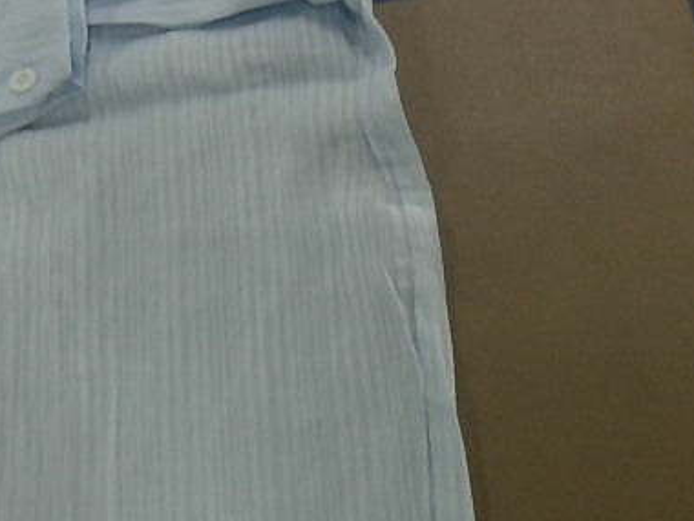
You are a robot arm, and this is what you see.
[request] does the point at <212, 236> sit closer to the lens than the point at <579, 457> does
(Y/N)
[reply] N
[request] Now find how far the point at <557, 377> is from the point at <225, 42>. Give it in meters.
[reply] Going straight from the point at <225, 42> to the point at <557, 377> covers 0.199 m.
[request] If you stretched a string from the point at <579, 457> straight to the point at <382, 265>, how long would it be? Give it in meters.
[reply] Measured in 3D, the distance from the point at <579, 457> to the point at <382, 265> is 0.102 m.
